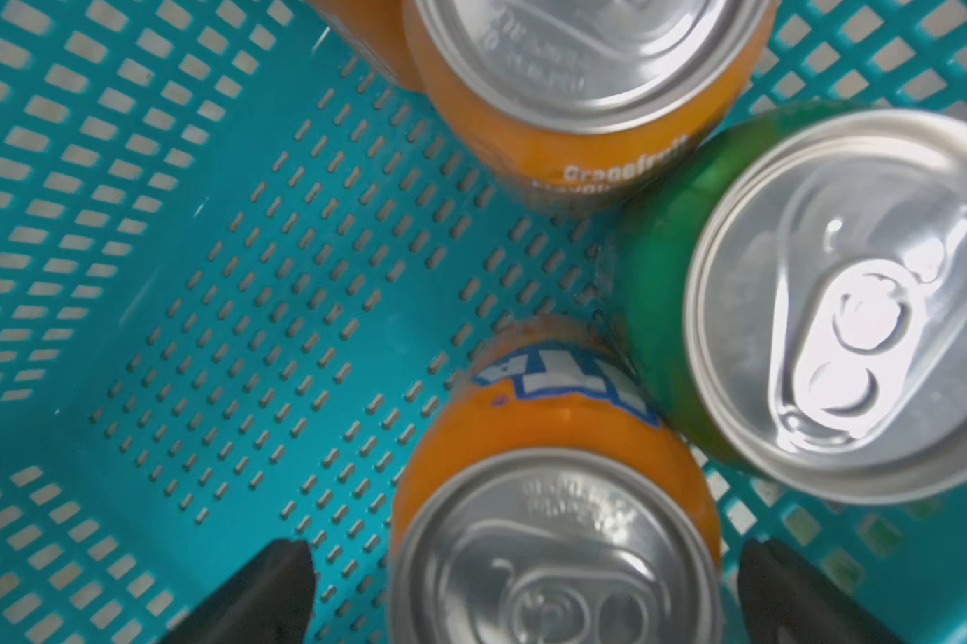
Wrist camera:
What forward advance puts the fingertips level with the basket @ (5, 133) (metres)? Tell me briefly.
0.072 metres forward.
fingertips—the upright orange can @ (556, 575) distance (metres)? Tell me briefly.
Looks like 0.025 metres.
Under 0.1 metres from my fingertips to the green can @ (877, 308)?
Yes
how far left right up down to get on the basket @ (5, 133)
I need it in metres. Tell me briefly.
0.141 metres left and 0.065 metres up.
